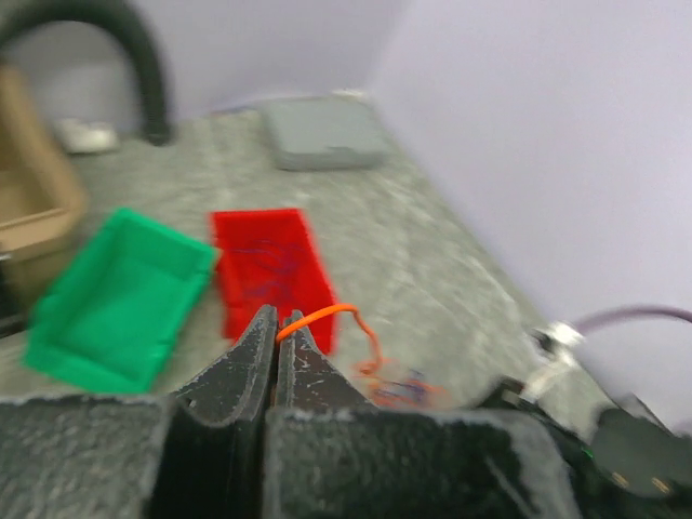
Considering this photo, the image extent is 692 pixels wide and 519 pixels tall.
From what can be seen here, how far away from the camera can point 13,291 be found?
0.351m

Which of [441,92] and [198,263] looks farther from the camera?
[441,92]

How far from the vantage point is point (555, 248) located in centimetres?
76.0

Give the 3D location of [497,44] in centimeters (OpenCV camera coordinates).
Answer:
(22.7, -32.3, 72.3)

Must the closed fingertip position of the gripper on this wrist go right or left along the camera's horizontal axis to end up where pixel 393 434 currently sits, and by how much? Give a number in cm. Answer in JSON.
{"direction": "right", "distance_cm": 2.3}

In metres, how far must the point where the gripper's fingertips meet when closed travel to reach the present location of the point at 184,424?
0.110

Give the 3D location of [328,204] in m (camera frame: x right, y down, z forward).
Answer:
(-0.029, -0.084, 0.726)

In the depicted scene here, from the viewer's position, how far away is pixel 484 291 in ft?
2.476

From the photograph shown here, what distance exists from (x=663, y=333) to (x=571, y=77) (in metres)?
0.377

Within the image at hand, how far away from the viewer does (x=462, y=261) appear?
773 millimetres

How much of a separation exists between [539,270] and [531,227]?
0.074 meters

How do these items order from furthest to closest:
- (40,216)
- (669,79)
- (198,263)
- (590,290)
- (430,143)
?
(430,143), (590,290), (669,79), (198,263), (40,216)

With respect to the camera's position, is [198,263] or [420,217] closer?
[198,263]

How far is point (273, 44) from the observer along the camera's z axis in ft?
2.334

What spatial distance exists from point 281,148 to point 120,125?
234mm

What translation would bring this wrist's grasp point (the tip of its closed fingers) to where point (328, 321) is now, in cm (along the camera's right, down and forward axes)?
(-0.2, 5.3, 39.2)

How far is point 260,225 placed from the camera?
1.877 ft

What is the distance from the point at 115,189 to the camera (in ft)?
1.928

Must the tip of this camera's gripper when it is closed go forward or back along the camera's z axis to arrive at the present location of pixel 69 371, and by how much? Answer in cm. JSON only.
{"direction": "forward", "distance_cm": 26.7}

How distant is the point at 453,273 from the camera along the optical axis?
0.750 m

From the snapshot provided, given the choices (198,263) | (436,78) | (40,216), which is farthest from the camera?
(436,78)

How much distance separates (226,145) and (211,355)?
346 millimetres

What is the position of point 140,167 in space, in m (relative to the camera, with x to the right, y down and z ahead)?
(-0.286, -0.129, 0.625)

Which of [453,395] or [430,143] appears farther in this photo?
[430,143]

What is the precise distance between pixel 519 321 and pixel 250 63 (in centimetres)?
57.9

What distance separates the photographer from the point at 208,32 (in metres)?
0.624

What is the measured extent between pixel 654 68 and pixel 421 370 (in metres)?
0.465
